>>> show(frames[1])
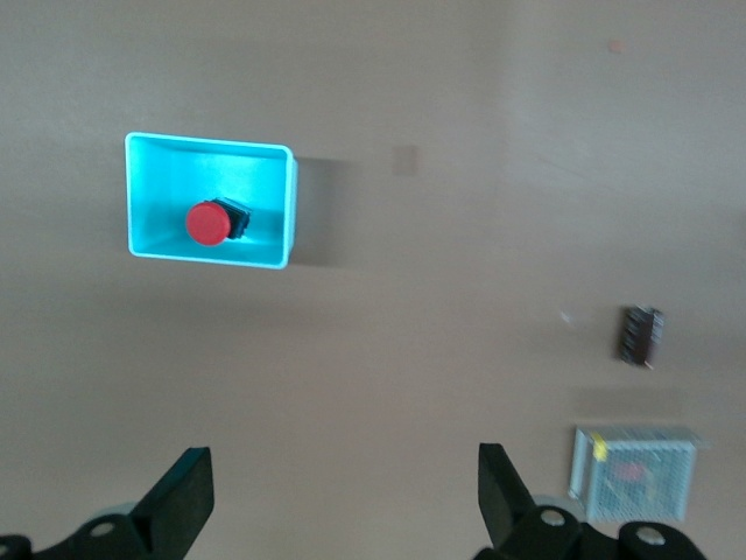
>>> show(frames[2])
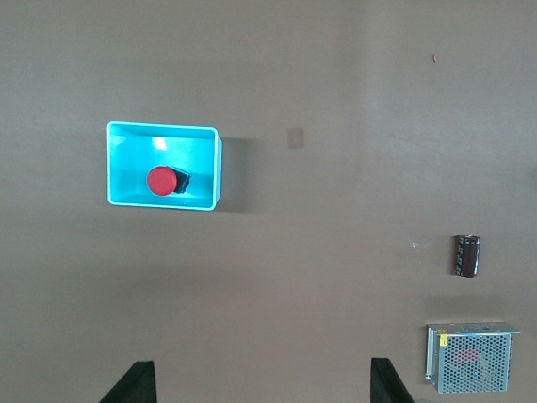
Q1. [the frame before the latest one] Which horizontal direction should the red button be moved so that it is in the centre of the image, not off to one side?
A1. Right

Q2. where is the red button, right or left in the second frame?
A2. Left

